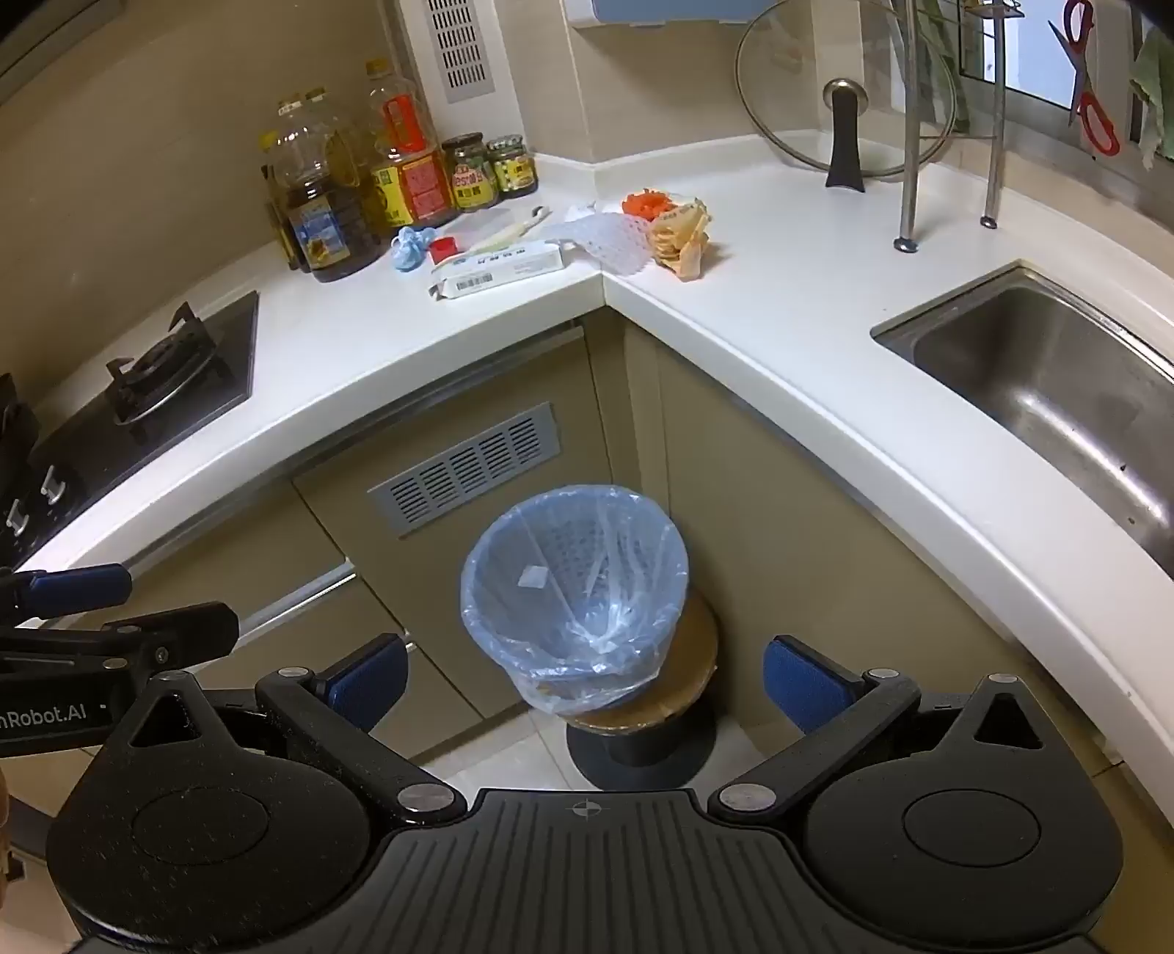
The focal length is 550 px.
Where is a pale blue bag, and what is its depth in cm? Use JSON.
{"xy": [577, 580], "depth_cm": 72.6}
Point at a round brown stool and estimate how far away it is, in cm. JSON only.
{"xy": [690, 661], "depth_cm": 69.1}
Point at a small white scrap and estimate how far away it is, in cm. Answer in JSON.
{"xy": [534, 578], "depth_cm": 69.2}
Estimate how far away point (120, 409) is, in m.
0.531
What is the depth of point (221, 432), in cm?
46.1
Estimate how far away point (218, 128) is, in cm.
59.1
